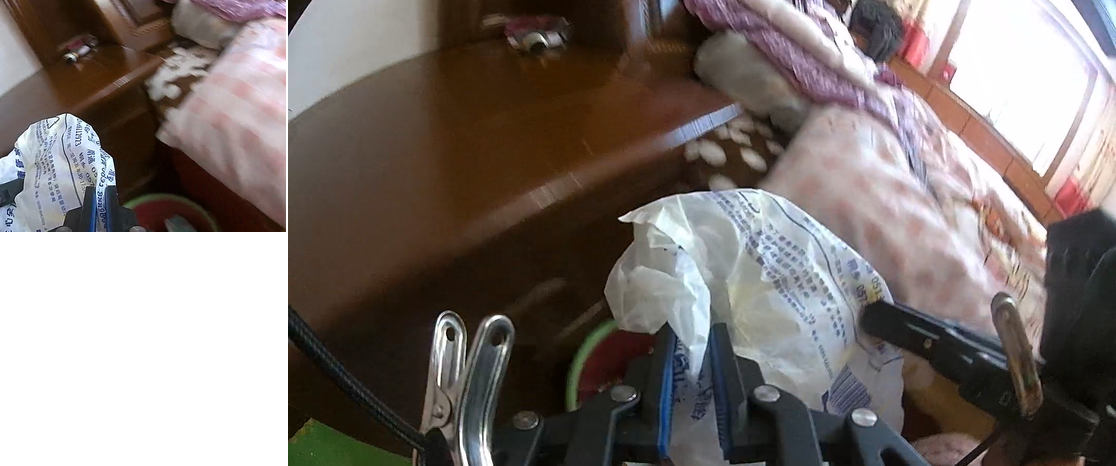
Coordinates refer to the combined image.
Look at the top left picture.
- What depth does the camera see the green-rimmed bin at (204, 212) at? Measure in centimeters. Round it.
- 34 cm
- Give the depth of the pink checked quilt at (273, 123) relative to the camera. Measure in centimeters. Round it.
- 14 cm
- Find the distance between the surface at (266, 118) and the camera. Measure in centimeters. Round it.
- 15 cm
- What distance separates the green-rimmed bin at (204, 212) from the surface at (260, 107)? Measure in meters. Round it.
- 0.27 m
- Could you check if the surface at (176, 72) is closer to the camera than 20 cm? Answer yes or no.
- No
